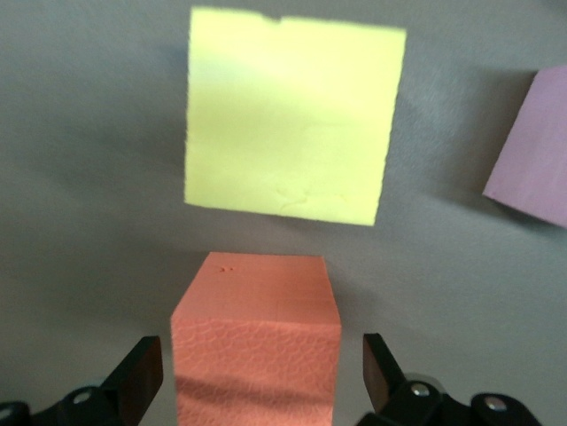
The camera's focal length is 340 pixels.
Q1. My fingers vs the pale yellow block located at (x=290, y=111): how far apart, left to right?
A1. 1.2 centimeters right

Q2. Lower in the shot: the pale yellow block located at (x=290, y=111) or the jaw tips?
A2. the jaw tips

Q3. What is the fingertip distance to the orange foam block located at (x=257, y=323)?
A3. 5.1 centimeters

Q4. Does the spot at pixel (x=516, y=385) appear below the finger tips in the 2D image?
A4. yes

